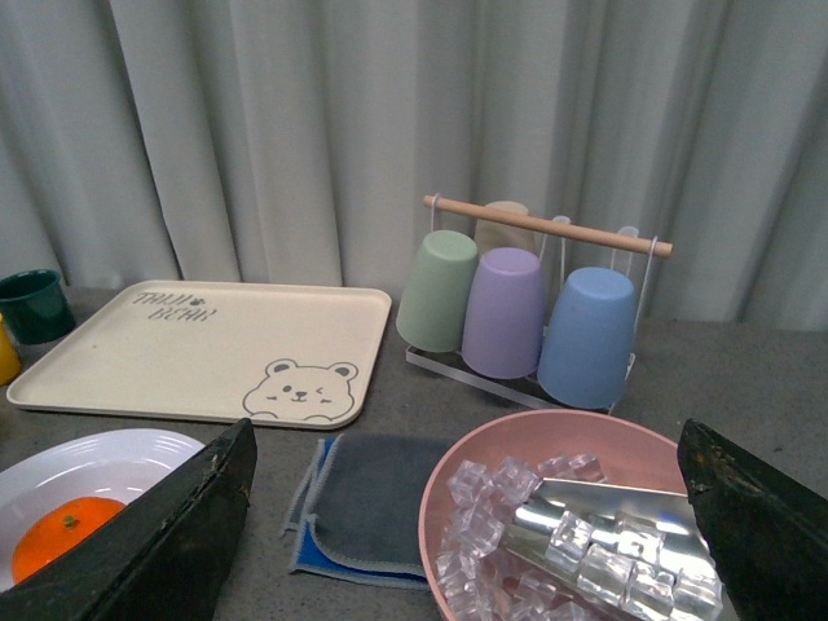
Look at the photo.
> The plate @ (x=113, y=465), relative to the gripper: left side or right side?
From what I can see, left.
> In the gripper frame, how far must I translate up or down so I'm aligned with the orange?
Target offset 226 millimetres down.
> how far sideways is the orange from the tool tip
Best guess: 244 millimetres left.
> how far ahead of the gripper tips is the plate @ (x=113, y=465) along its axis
234 millimetres in the pointing direction.
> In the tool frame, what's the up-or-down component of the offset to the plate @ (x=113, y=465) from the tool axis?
You need 256 millimetres down.
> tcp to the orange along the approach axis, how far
The orange is 150 millimetres ahead.
